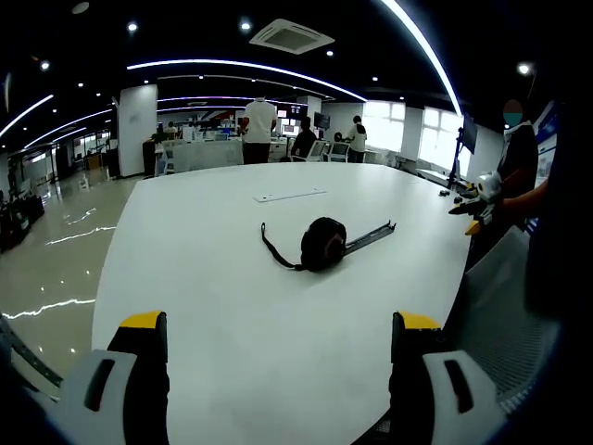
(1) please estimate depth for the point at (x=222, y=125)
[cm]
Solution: around 534 centimeters
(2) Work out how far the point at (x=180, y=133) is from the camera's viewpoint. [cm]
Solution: around 435 centimeters
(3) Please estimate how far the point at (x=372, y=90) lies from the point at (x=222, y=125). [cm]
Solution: around 480 centimeters
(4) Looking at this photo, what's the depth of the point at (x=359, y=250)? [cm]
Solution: around 42 centimeters
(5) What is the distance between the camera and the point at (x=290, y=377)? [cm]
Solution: around 17 centimeters
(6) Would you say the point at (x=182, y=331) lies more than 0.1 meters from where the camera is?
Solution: yep
